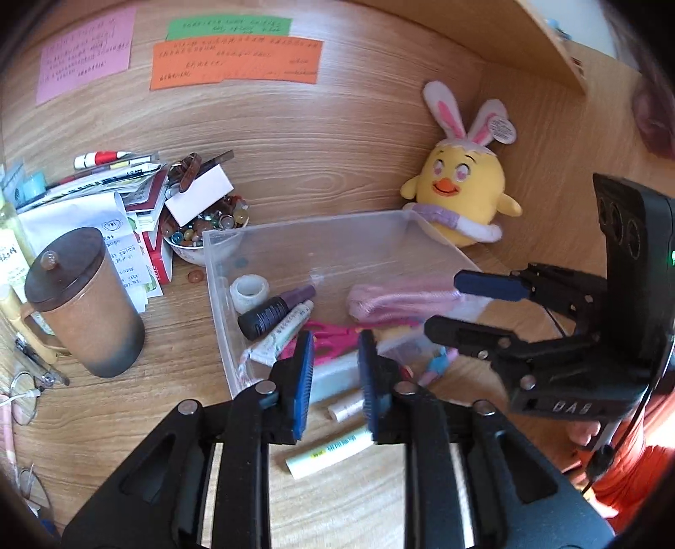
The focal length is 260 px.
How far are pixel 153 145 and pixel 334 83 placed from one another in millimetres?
245

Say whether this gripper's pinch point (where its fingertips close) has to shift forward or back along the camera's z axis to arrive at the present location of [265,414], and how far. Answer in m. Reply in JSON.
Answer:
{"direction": "back", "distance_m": 0.061}

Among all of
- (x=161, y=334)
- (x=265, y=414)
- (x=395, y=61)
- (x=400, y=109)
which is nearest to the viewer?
(x=265, y=414)

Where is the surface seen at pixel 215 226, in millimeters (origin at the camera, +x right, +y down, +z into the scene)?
(-136, -53, 264)

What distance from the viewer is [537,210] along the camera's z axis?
33.0 cm

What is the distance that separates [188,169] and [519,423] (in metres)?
0.431

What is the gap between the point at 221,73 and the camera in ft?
0.694

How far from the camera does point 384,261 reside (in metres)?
0.353

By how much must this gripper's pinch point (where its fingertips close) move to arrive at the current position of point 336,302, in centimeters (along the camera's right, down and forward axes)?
(-0.1, -0.3, 15.7)

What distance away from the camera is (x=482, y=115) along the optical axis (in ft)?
1.097

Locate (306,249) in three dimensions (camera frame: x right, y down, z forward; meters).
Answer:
(-0.035, -0.027, 0.293)

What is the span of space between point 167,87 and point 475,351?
37.5 cm

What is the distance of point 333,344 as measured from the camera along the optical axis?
0.700 ft

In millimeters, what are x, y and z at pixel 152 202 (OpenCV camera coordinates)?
(-170, -65, 188)

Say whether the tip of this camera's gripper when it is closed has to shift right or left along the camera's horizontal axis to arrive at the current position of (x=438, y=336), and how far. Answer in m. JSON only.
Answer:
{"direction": "right", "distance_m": 0.058}

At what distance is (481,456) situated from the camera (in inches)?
1.80

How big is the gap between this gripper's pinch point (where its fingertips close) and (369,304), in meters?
0.101

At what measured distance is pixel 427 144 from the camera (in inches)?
16.13

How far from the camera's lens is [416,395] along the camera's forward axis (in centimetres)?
7.0

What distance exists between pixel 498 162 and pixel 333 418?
1.363 feet

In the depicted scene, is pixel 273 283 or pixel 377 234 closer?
pixel 273 283

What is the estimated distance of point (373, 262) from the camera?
347mm

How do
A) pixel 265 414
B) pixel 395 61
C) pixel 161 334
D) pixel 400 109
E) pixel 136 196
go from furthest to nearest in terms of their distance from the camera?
pixel 400 109 → pixel 395 61 → pixel 161 334 → pixel 136 196 → pixel 265 414

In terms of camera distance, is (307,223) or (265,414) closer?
(265,414)

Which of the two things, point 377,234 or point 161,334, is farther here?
point 377,234

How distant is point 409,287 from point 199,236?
8.62 inches

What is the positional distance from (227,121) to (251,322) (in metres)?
0.240
